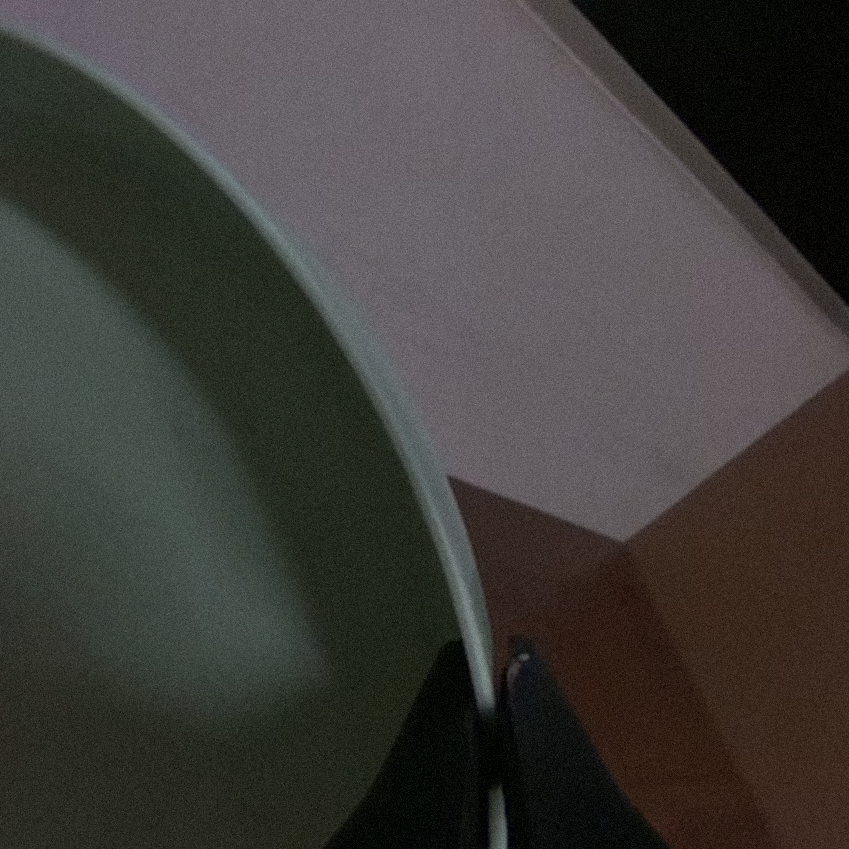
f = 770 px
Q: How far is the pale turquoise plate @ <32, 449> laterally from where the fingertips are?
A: With respect to the gripper tips, the lateral displacement of the pale turquoise plate @ <32, 449> is 7.2 cm to the left.
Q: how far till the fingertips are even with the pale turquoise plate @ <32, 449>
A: Looking down the gripper's axis, the fingertips are behind the pale turquoise plate @ <32, 449> by 4.0 cm.
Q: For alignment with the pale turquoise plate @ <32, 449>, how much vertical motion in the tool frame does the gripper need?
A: The up/down move of the end effector in its own frame that lines it up with the pale turquoise plate @ <32, 449> is 1.5 cm up.
